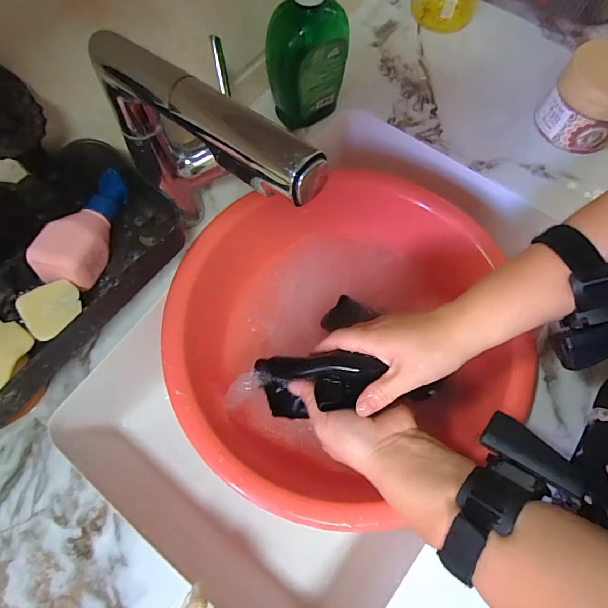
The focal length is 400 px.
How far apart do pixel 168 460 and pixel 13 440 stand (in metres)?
0.151

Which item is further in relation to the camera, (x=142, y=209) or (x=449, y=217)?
(x=449, y=217)

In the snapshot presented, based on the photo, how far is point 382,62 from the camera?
1.791 feet

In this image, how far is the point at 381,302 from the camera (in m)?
0.513

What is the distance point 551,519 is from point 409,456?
94mm

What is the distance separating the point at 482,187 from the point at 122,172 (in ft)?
1.304

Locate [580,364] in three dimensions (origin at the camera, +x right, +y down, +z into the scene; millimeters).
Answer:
(218, 48, 316)

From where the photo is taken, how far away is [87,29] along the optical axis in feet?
0.984

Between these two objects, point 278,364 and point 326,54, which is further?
point 326,54

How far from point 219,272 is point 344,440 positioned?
23.3cm

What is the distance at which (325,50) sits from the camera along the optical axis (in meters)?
0.419

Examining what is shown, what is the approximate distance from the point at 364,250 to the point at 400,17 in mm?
358

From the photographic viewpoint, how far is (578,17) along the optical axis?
1.764ft

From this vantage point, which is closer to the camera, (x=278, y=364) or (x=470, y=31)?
(x=278, y=364)

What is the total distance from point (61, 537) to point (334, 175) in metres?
0.435

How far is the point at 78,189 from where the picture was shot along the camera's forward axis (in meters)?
0.342

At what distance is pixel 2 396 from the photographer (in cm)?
28.3

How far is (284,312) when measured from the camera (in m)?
0.497

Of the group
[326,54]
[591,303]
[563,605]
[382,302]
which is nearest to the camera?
[563,605]

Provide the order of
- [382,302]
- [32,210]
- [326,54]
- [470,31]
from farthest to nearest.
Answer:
1. [470,31]
2. [382,302]
3. [326,54]
4. [32,210]

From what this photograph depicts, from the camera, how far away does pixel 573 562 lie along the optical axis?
0.218 m

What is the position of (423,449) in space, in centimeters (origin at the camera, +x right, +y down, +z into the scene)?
(9.1, 11.1, 30.6)

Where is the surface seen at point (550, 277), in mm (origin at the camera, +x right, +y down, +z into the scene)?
(178, -19, 290)
